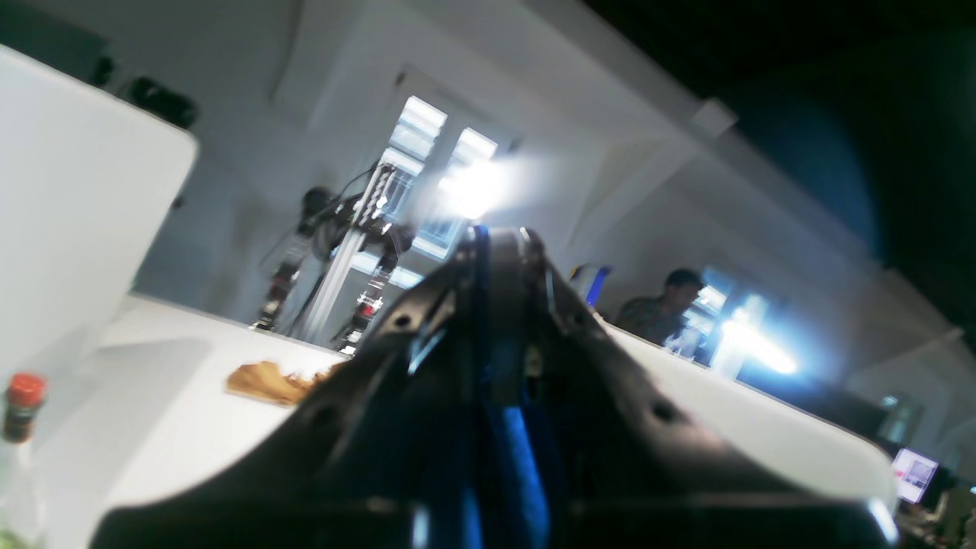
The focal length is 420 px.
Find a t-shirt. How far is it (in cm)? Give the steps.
Position in the image: (642, 319)
Opposite edges: (624, 305), (679, 331)
Size in pixels = sqrt((679 - 624)^2 + (331 - 305)^2) = 61 px
Real size ≈ 34.7 cm
Distance from the camera = focal length * real size / size in pixels = 420 * 34.7 / 61 = 238.9 cm
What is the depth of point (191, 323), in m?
1.184
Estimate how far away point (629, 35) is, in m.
2.745
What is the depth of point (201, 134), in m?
2.414
